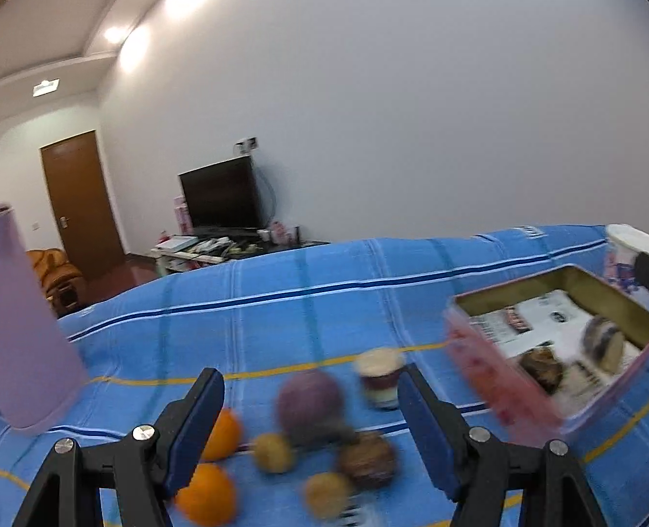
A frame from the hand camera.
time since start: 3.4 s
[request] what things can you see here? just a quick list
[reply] gripper, fruits, plastic box, blue cloth, tv, door
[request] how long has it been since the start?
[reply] it's been 3.4 seconds since the start.
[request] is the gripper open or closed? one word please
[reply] open
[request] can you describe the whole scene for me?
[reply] a black two-fingered gripper is reaching over a blue checked cloth with some round fruits and a pinkish see-through box on it. behind that there's a plain pale wall with a dark tv on a cluttered stand. a brown door and a brown leather-looking seat are off to the left.
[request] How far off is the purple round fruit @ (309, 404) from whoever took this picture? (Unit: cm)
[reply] 15.8
